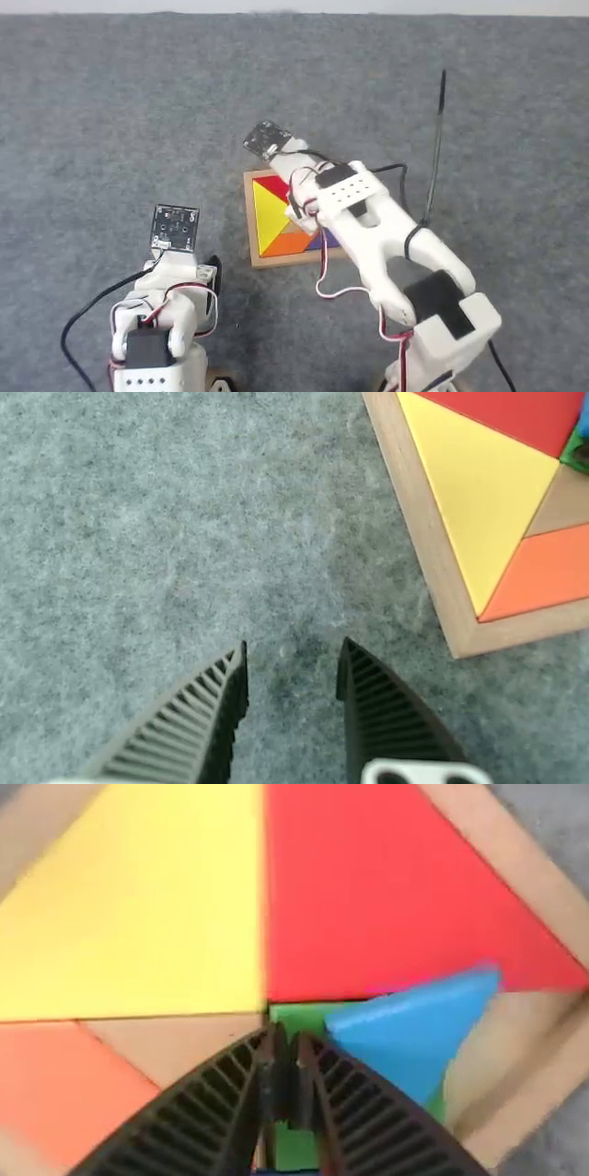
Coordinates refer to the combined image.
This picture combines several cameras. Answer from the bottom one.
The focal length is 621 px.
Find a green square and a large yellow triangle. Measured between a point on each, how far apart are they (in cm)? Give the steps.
Green square: at (296, 1020), depth ≈ 12.9 cm
Large yellow triangle: at (142, 908), depth ≈ 12.3 cm
Offset in the image plane ≈ 3.8 cm
Depth offset = 12.9 - 12.3 = 0.6 cm
Straight-line distance = sqrt(offset in the image plane^2 + depth offset^2) = sqrt(3.8^2 + 0.6^2) = 3.8 cm
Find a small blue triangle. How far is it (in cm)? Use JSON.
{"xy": [413, 1022], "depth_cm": 12.8}
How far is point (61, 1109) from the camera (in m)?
0.127
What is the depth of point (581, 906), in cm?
13.2
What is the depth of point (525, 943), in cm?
13.3
